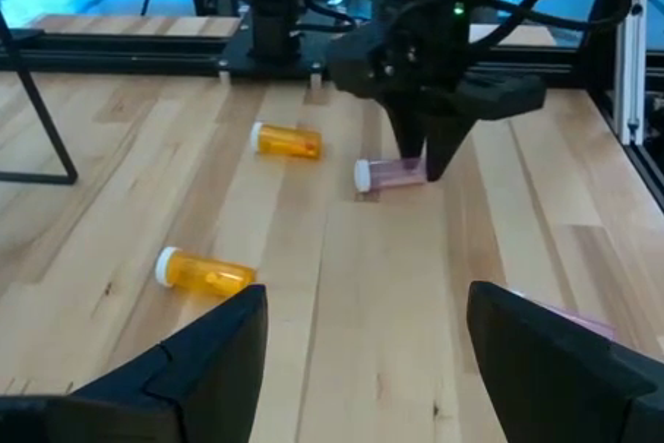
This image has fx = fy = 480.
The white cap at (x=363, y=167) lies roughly 31.2 centimetres from the fingertips.
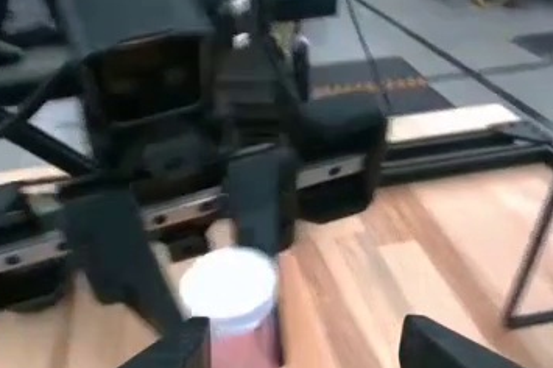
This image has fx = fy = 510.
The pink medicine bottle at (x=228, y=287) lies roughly 3.6 centimetres from the fingertips.
